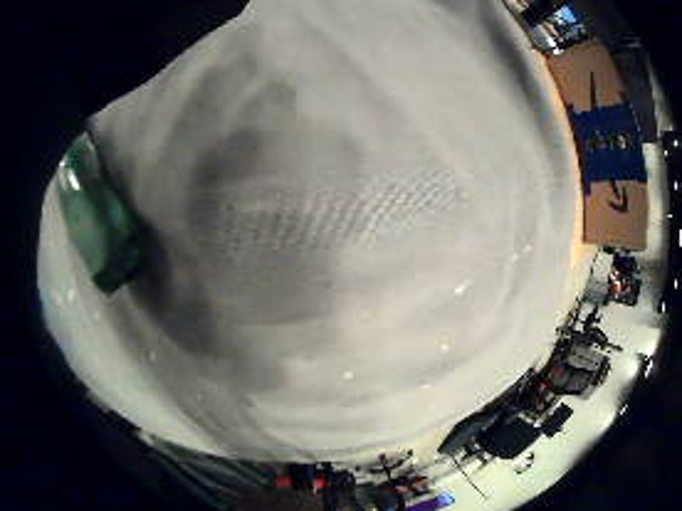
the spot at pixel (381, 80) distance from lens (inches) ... 2.8
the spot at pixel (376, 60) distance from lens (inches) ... 2.6
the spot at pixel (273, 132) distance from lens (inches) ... 2.7
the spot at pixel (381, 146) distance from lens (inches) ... 3.1
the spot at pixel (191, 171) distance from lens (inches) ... 2.5
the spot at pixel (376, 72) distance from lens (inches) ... 2.7
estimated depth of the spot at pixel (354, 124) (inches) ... 2.9
